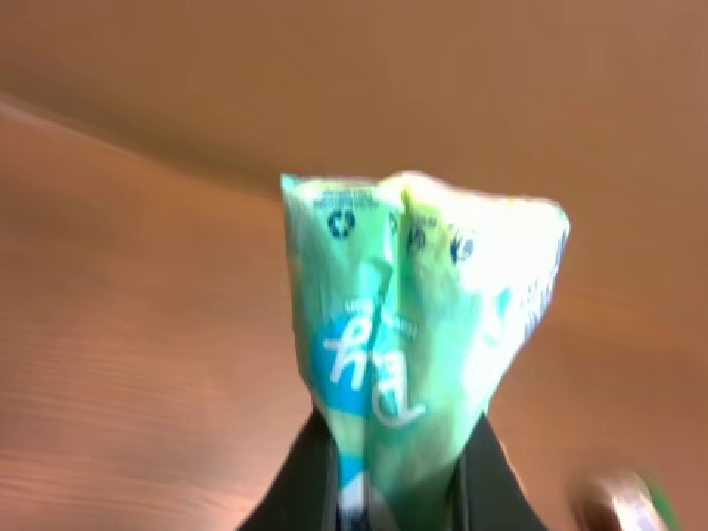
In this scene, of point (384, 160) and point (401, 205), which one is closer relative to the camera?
point (401, 205)

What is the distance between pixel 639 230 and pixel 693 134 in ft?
0.57

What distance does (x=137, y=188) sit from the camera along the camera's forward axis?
0.59 metres

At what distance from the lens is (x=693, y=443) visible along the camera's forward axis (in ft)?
2.18

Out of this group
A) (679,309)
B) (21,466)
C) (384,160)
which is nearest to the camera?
(21,466)

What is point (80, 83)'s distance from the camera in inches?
23.91

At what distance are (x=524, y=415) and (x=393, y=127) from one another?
0.40m

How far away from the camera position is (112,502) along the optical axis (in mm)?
422

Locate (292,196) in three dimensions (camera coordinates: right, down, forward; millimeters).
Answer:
(-10, -12, 83)

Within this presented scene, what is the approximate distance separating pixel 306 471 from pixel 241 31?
540 mm

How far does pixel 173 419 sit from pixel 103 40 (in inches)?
16.83

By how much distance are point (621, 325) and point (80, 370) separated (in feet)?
2.44

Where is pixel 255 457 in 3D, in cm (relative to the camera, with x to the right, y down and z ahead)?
(-9.6, 19.0, 47.6)

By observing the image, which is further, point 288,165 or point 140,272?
point 288,165

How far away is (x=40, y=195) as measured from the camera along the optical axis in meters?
0.55

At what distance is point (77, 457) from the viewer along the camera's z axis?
0.43m

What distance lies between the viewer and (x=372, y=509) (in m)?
0.08

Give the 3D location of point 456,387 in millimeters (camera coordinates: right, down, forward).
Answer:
(16, 19, 75)

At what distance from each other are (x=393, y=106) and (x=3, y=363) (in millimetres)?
472

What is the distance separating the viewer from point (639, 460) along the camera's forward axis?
2.033ft

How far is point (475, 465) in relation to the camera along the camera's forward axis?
0.225 feet

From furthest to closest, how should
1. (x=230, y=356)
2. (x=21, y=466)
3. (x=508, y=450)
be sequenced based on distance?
(x=508, y=450), (x=230, y=356), (x=21, y=466)

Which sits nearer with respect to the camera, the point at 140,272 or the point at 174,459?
the point at 174,459
